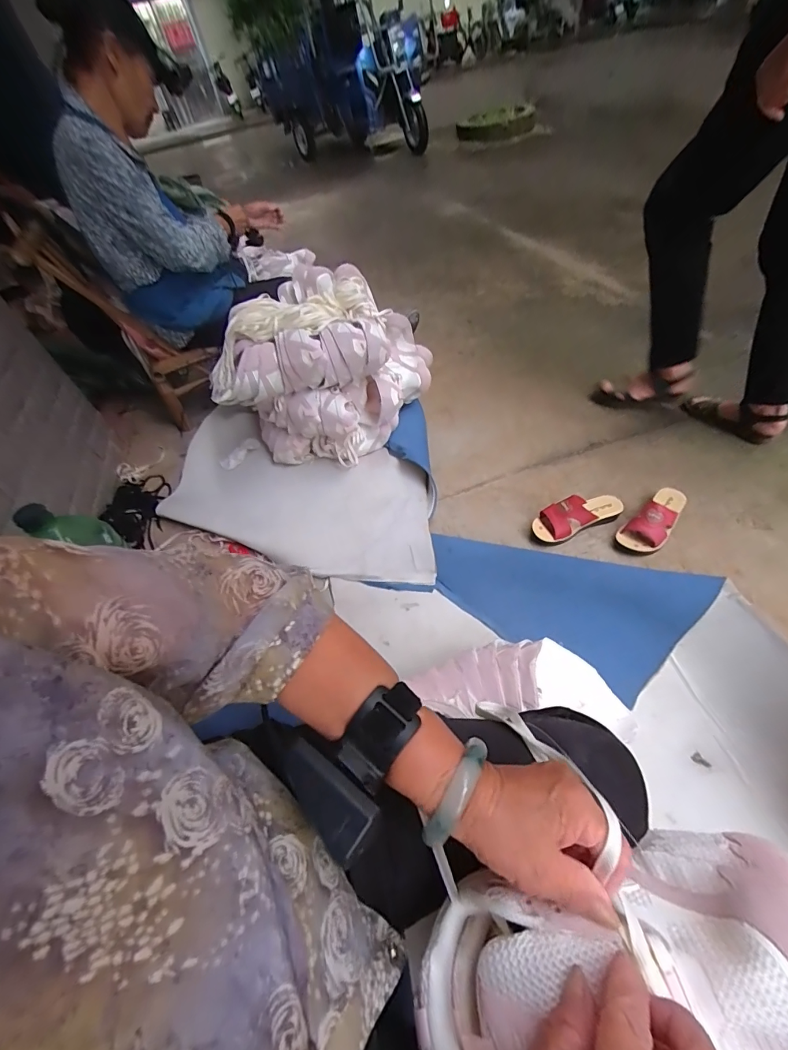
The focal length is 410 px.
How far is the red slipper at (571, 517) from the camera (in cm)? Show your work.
Opposite edges: (532, 536), (616, 497)
Actual size across the line of sight ≈ 21.9 cm
Size in pixels = sqrt((616 - 532)^2 + (536 - 497)^2) = 93 px
Depth = focal length * actual size / size in pixels = 410 * 21.9 / 93 = 96.5 cm
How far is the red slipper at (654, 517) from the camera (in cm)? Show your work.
Opposite edges: (682, 492), (624, 552)
Actual size across the line of sight ≈ 19.0 cm
Size in pixels = sqrt((682 - 624)^2 + (552 - 492)^2) = 83 px
Depth = focal length * actual size / size in pixels = 410 * 19.0 / 83 = 93.9 cm
